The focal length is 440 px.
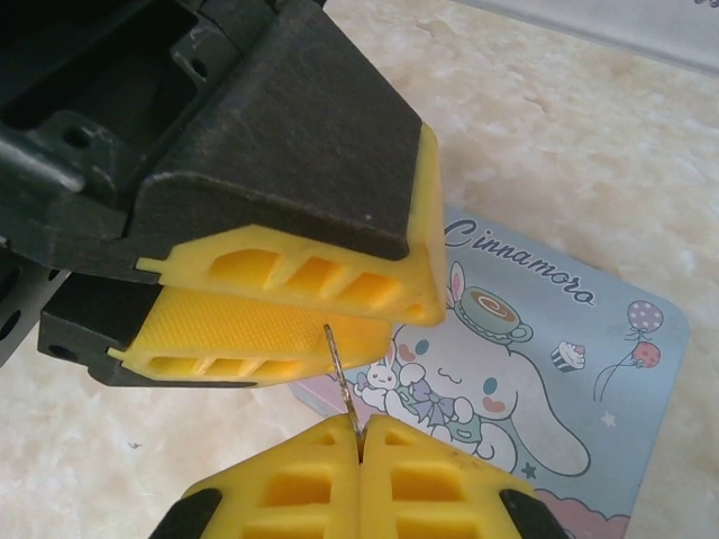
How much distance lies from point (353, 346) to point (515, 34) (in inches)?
18.33

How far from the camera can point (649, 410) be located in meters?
0.18

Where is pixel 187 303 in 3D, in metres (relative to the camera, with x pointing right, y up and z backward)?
(-0.037, -0.006, -0.095)

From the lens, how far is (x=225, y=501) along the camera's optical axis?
0.06 m

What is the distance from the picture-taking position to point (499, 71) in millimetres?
427

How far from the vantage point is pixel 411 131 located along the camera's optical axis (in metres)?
0.08

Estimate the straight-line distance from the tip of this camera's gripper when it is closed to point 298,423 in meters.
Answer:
0.19

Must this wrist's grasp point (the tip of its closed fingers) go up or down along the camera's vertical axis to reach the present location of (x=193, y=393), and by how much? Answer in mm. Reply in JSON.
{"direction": "down", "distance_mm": 41}

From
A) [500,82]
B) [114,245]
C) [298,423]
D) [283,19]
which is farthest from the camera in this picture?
[500,82]

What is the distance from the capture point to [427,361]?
204 millimetres

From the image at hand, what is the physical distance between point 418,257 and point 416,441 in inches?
1.31

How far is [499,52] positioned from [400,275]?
0.45 metres

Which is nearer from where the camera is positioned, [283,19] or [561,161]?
[283,19]

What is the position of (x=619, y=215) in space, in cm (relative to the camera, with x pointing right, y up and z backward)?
(19.5, 4.5, -33.0)

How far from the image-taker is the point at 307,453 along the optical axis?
0.245ft

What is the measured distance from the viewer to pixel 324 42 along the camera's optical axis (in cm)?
8.1

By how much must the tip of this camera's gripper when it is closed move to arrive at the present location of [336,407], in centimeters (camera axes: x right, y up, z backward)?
(-1.1, -2.4, -10.5)

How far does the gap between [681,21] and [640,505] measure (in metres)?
0.44

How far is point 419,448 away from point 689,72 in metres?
0.49

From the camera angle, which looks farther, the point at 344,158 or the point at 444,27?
the point at 444,27

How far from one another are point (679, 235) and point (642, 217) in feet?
0.09

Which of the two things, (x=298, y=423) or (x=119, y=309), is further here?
(x=298, y=423)

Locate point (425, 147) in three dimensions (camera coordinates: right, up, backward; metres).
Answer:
(0.013, 0.024, -0.085)

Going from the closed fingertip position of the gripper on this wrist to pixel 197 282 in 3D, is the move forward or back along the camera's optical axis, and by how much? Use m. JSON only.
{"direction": "back", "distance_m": 0.027}

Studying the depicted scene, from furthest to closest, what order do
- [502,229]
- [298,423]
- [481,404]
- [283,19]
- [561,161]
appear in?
[561,161]
[298,423]
[502,229]
[481,404]
[283,19]

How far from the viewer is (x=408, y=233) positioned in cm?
6.9

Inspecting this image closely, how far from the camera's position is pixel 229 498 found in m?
0.06
